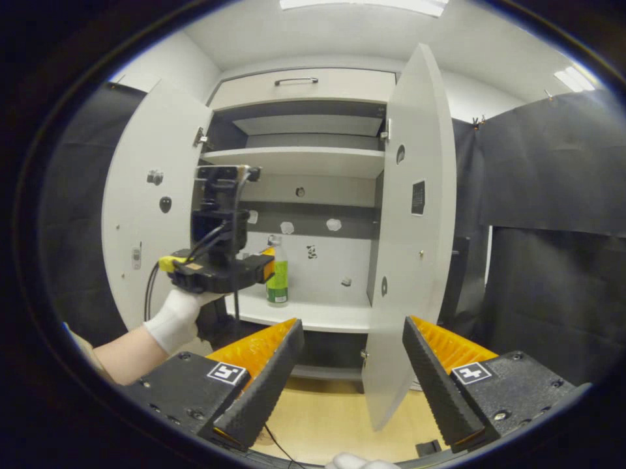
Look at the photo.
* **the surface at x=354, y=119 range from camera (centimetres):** 52.0
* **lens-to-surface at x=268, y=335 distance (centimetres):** 12.0
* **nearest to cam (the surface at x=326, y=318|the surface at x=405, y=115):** surface at x=405, y=115
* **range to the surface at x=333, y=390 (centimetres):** 49.0
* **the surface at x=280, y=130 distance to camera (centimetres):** 64.2
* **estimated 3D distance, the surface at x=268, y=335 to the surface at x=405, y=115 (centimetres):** 36.6
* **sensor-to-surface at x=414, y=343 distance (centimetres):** 10.3
